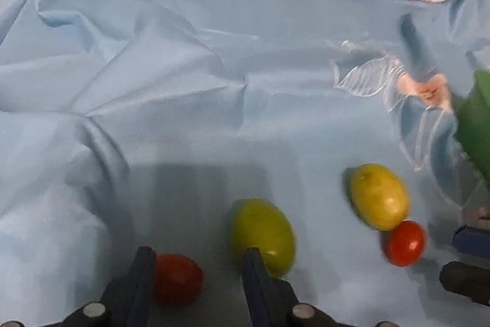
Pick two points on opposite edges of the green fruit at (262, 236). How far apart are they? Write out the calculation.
Real span ≈ 3.4 cm
Opposite edges: (231, 225), (295, 248)
Apparent span = √((295 − 231)² + (248 − 225)²) = 68 px
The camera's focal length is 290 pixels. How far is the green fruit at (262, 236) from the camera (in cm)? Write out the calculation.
Depth = focal length × real span / apparent span = 290 × 3.4 / 68 = 14.5 cm
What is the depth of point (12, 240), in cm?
12.7
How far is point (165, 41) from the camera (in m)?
0.214
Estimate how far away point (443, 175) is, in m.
0.178
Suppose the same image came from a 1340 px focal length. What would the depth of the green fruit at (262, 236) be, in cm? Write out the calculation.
Depth = focal length × real span / apparent span = 1340 × 3.4 / 68 = 67.0 cm
